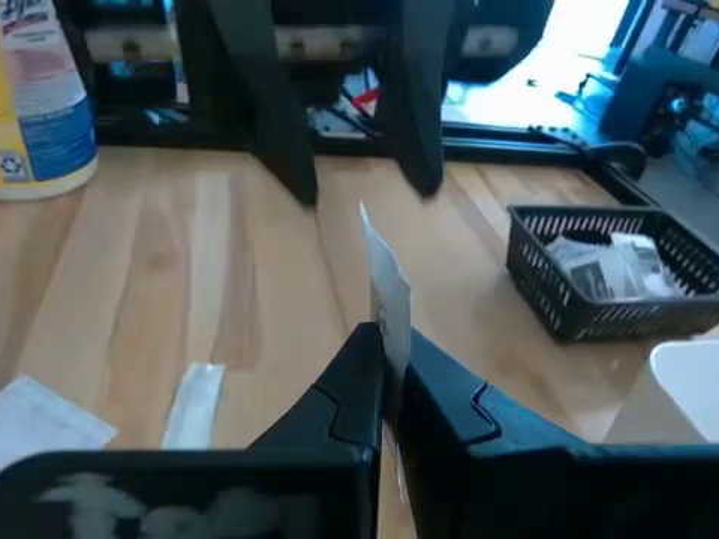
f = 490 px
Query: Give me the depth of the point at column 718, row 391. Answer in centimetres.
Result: 26.0 cm
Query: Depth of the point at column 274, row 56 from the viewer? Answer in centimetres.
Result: 15.2 cm
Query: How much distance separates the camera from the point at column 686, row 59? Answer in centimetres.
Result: 303.3 cm
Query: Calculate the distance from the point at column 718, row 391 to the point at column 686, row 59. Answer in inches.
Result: 141.6 in
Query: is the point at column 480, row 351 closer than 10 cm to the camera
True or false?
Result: false
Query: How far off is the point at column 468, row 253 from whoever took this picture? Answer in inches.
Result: 16.2 in
